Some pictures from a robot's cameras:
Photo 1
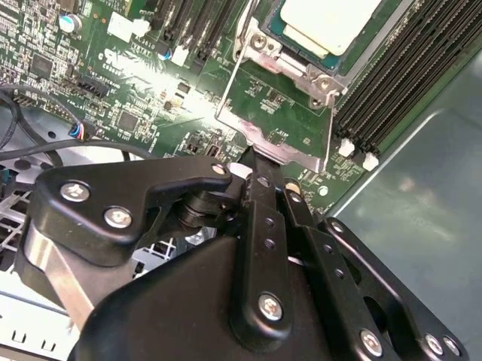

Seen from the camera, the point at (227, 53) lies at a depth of 17.5 cm.
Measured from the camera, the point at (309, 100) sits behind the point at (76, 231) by 12.4 cm.
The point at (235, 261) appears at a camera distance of 7.8 cm.
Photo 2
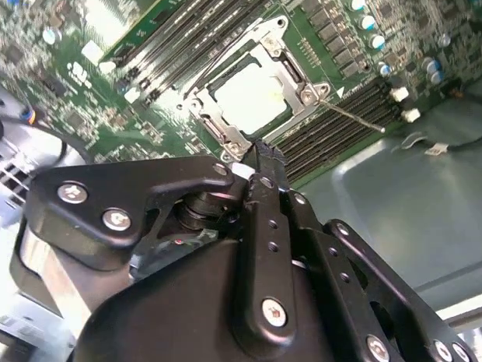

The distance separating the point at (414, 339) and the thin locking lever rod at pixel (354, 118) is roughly 18.4 cm.
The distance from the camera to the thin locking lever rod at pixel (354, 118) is 23.6 cm.
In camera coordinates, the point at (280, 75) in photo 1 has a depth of 18.1 cm.
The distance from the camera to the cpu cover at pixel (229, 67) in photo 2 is 21.7 cm.
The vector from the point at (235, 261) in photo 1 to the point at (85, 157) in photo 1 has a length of 19.6 cm.
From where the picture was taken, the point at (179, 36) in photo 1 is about 16.4 cm away.
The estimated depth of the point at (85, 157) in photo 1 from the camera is 23.0 cm.
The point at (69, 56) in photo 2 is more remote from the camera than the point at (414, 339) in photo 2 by 13.7 cm.
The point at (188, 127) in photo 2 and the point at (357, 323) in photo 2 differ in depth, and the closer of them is the point at (357, 323) in photo 2.
